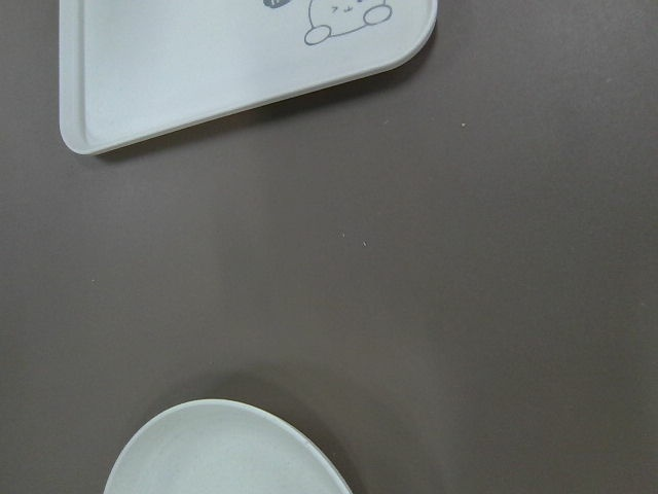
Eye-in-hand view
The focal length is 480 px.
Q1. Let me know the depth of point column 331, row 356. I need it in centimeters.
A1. About 28.9 cm from the camera.

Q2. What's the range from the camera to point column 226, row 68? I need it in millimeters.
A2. Point column 226, row 68 sits about 339 mm away.

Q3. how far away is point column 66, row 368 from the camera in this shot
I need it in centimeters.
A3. Point column 66, row 368 sits about 37.5 cm away.

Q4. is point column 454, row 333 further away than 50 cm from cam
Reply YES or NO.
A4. NO.

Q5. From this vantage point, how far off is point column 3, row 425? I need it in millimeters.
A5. About 398 mm from the camera.

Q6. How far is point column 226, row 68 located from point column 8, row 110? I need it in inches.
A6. Roughly 9.5 in.

